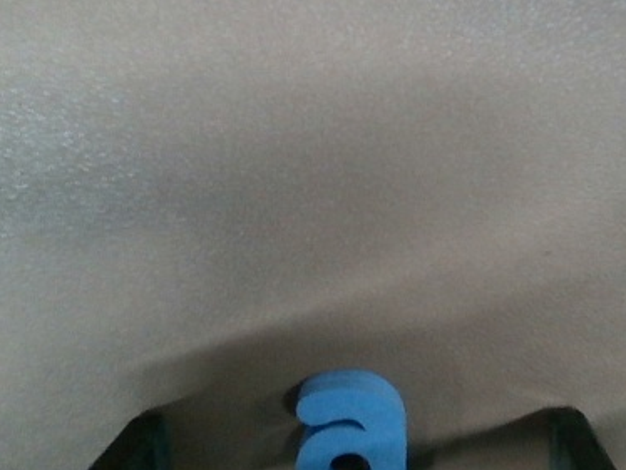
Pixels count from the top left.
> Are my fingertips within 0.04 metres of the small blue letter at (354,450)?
yep
